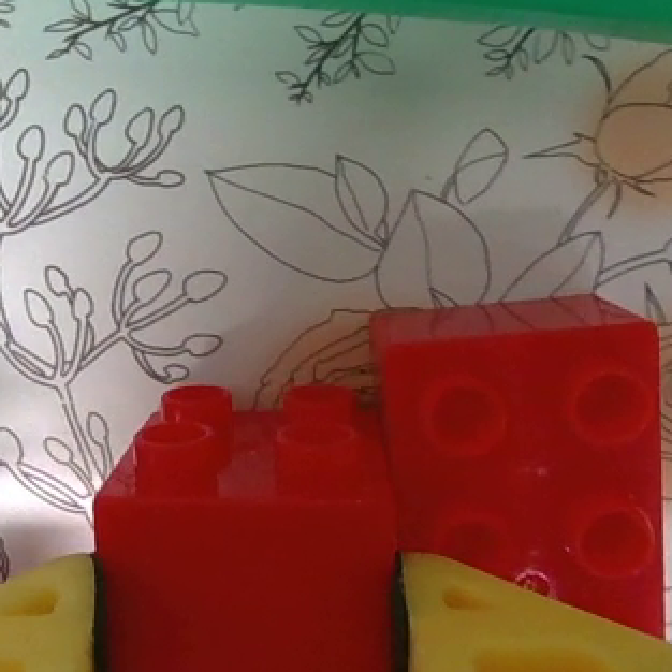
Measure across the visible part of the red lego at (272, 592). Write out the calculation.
True span ≈ 3.0 cm
Edges: (106, 592), (389, 592)
Span in pixels = 389 - 106 = 283 px
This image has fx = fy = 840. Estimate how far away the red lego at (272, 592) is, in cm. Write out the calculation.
Depth = focal length · true span / span in pixels = 840 · 3.0 / 283 = 8.9 cm
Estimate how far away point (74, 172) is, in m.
0.115
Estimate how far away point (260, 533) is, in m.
0.085
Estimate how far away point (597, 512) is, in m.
0.097
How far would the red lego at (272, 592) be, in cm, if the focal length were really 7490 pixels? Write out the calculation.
Depth = focal length · true span / span in pixels = 7490 · 3.0 / 283 = 79.4 cm
